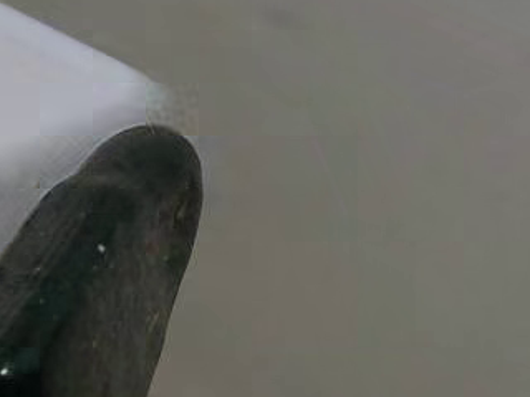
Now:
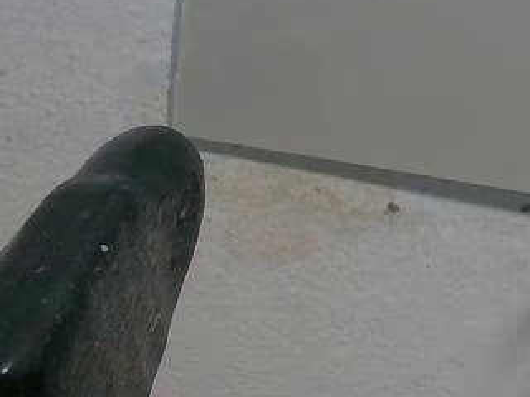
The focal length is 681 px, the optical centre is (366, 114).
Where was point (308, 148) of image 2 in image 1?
out of view
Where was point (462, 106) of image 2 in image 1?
out of view
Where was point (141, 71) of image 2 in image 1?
out of view
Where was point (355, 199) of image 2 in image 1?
out of view
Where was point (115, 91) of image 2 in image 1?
out of view
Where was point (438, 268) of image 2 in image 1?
out of view
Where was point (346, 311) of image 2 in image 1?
out of view
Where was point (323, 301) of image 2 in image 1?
out of view
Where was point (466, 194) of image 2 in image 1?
out of view
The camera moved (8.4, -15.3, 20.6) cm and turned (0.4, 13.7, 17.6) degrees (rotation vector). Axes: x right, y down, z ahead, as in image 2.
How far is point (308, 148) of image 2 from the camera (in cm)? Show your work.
Match in image 1: out of view, so can't triangulate
Depth ≈ 26.2 cm
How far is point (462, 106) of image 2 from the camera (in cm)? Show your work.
Match in image 1: out of view, so can't triangulate
Depth ≈ 25.0 cm
